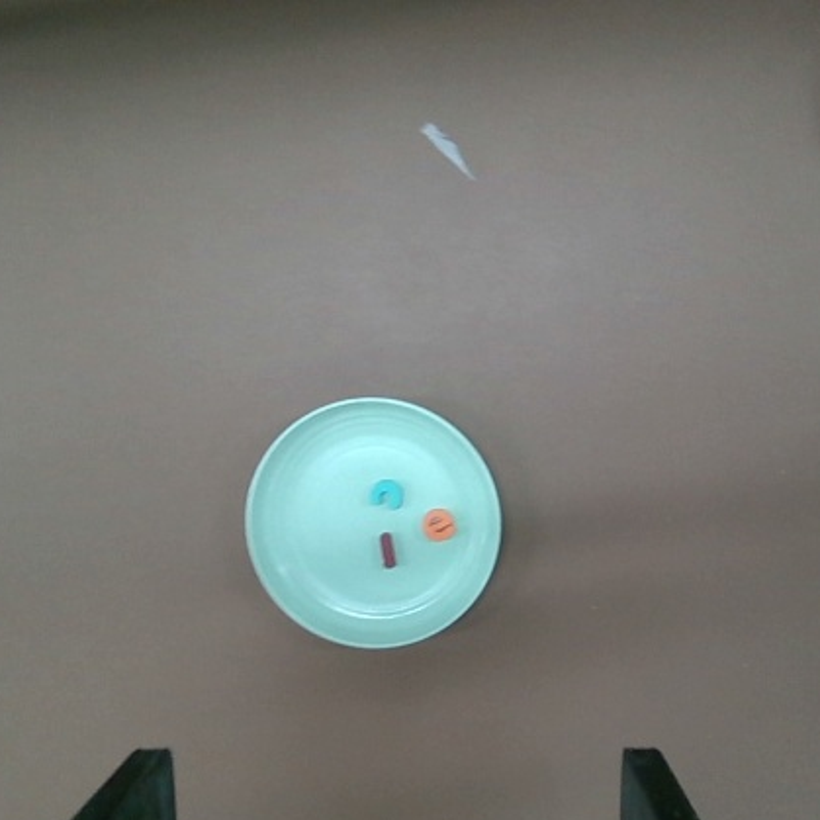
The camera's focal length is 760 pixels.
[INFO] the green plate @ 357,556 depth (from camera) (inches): 23.9
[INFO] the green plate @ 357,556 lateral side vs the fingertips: left
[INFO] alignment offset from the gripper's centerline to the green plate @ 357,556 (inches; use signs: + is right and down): (-2.5, 1.5)
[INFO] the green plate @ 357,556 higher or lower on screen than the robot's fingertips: higher
